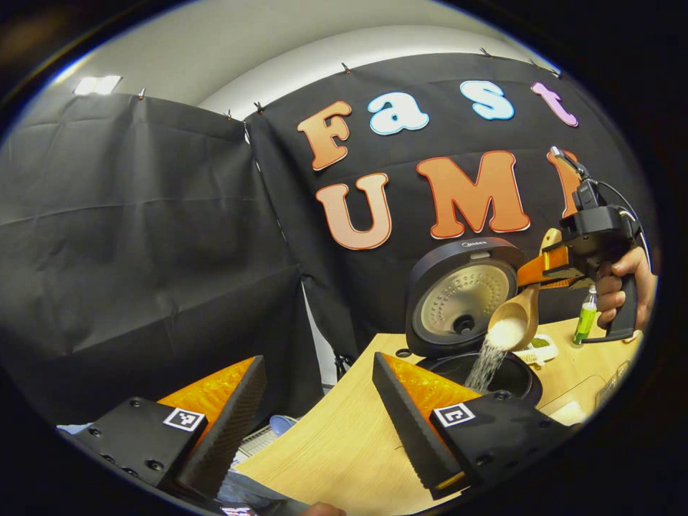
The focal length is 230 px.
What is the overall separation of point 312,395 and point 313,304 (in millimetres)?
725

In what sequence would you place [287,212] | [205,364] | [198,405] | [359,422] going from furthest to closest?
[287,212] > [205,364] > [359,422] > [198,405]

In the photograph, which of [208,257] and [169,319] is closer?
[169,319]

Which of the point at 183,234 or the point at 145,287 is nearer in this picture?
the point at 145,287

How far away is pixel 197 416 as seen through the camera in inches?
2.15

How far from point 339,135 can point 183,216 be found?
72.5 cm

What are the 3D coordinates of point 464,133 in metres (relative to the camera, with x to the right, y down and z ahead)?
(0.449, -0.494, 0.621)

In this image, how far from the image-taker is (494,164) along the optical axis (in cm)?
59.7

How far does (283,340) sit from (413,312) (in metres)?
0.83

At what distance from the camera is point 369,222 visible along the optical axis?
0.91 m

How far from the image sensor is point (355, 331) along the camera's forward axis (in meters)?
1.22

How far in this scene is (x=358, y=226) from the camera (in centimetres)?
94.7

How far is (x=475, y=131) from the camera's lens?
59.7cm

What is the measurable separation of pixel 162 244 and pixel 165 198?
17.5cm

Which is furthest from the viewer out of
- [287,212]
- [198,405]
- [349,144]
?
[287,212]

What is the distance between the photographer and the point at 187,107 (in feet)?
1.98

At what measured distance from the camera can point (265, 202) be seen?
3.459 feet

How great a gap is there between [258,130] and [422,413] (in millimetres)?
1380

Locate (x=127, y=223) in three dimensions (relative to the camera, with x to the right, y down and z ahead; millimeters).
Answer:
(-566, -107, 398)

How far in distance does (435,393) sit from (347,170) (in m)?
0.94

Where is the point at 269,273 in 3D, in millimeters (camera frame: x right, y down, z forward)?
(-324, 77, 962)

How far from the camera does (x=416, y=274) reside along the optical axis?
348mm

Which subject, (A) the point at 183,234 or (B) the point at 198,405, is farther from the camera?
(A) the point at 183,234
